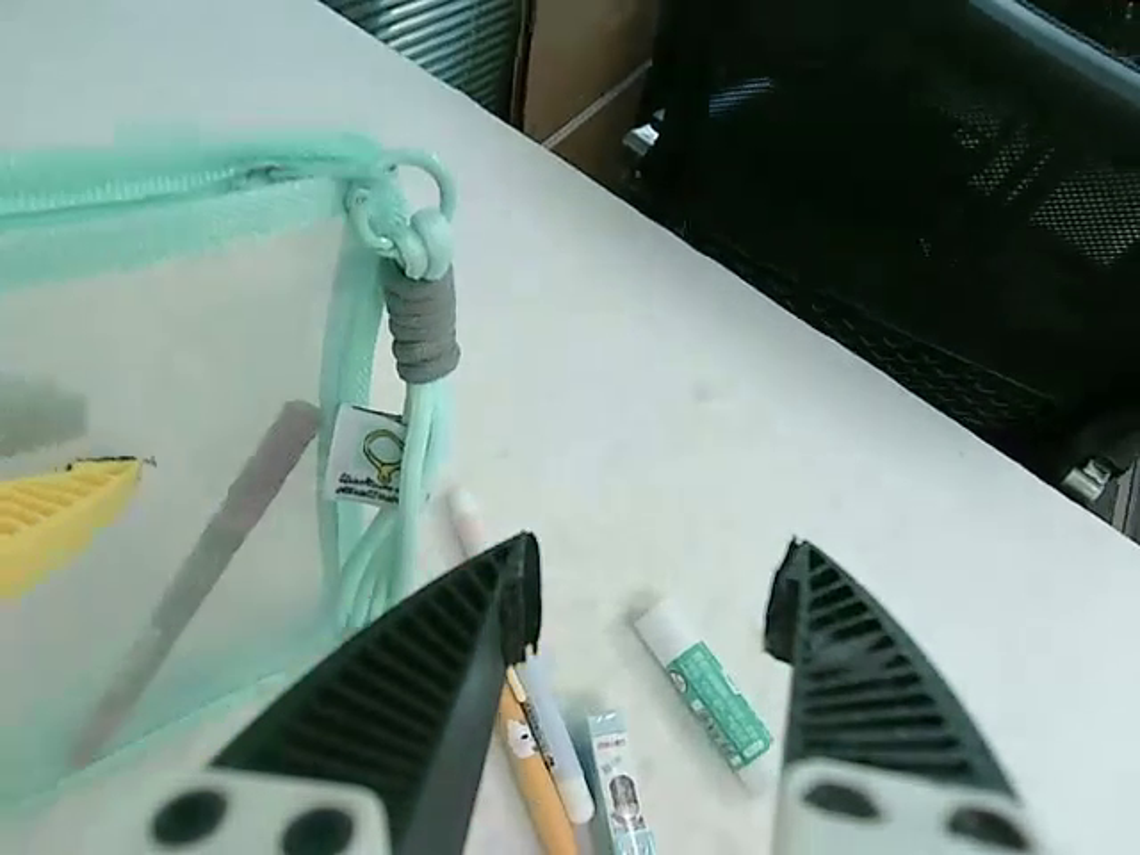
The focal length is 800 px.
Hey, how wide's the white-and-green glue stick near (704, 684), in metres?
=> 0.020 metres.
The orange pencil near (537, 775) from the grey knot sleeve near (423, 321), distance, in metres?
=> 0.185 metres.
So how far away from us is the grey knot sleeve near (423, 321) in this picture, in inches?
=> 7.4 inches.
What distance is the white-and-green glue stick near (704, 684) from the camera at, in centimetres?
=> 32.1 centimetres.
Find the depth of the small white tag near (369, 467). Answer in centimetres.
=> 20.5 centimetres.
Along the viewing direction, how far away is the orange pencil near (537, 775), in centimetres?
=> 29.2 centimetres.
